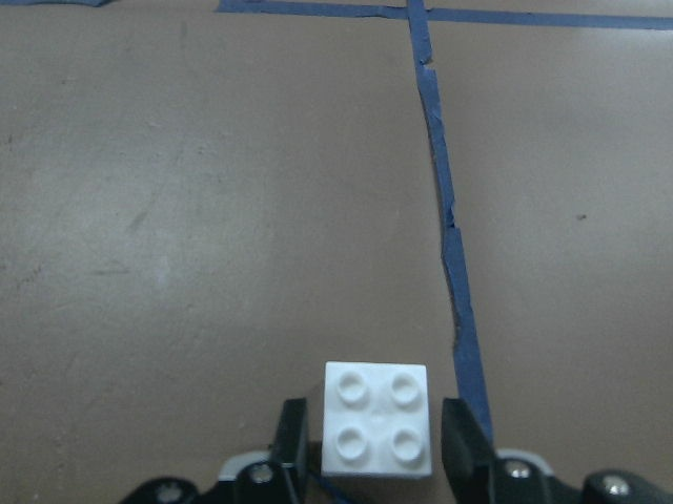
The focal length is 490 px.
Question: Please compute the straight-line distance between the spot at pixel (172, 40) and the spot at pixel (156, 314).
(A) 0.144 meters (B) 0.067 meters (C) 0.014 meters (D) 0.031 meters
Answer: A

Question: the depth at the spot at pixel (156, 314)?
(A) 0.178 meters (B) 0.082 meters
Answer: A

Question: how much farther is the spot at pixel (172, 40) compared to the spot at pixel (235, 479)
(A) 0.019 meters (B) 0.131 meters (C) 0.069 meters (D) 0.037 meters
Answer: B

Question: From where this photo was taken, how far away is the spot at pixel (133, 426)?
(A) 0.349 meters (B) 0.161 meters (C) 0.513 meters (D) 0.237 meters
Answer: B

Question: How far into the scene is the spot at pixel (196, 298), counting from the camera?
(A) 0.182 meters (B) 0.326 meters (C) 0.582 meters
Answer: A

